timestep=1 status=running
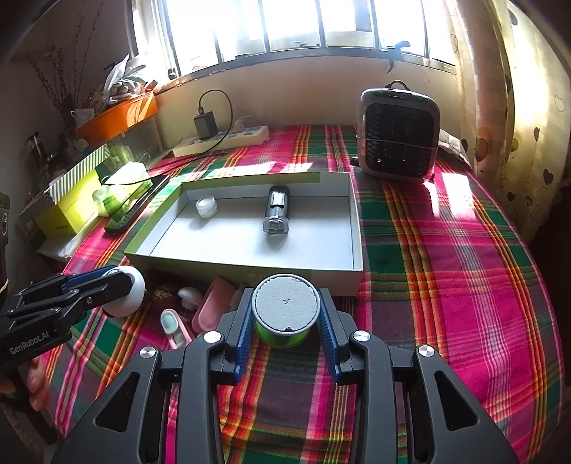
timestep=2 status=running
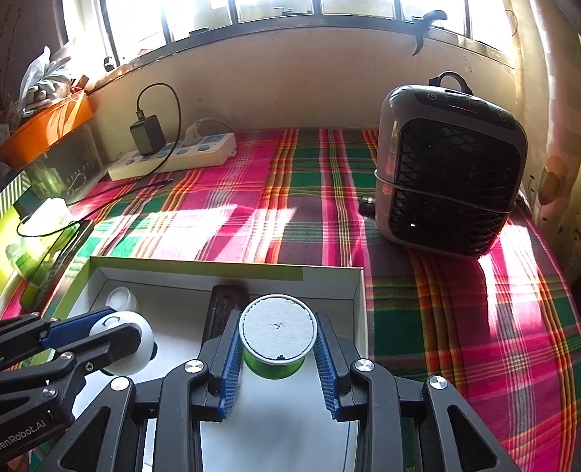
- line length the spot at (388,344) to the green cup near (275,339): 9.1 centimeters.
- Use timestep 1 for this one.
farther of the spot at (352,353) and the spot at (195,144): The spot at (195,144).
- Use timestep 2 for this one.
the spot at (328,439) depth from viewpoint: 10.4 centimeters.
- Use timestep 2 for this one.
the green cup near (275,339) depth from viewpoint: 9.7 centimeters.
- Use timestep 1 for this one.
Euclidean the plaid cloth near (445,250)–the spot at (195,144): 55.5 centimeters.
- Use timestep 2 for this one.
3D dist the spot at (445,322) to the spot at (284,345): 12.9 centimeters.
